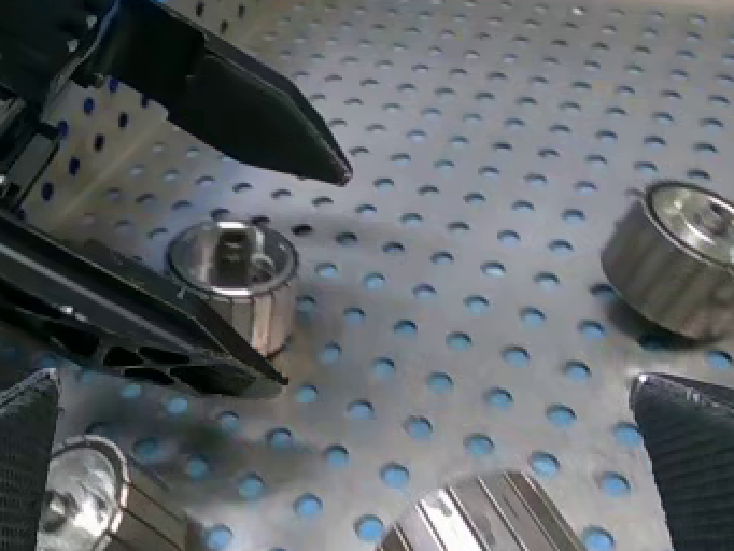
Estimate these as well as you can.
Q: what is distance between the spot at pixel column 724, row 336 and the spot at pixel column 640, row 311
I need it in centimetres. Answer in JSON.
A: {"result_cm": 2.3}
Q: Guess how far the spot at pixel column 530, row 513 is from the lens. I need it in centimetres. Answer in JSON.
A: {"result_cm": 14.9}
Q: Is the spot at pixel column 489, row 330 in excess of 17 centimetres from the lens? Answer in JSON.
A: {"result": true}
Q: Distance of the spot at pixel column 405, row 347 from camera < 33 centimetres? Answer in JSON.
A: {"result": true}
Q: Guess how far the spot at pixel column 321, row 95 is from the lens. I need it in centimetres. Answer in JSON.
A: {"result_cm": 32.7}
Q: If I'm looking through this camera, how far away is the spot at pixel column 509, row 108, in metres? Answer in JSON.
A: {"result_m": 0.308}
